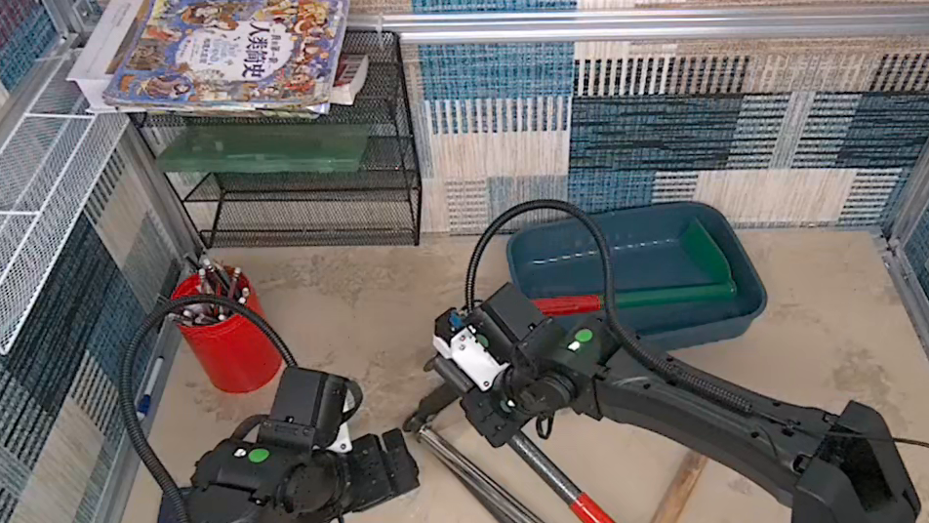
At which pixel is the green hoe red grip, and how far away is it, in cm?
(712, 282), 114.5 cm
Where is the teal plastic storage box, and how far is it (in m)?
(566, 255), 1.212 m
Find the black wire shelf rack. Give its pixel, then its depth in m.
(351, 170), 0.957 m
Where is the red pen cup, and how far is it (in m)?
(217, 337), 0.938 m
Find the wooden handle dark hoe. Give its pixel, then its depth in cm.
(674, 502), 92.2 cm
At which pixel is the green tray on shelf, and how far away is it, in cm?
(206, 147), 100.5 cm
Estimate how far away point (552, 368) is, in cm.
63.7
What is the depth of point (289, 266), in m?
1.212
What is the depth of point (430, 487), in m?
0.955
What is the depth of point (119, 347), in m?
1.058
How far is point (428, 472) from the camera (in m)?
0.961
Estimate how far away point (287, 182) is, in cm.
117.6
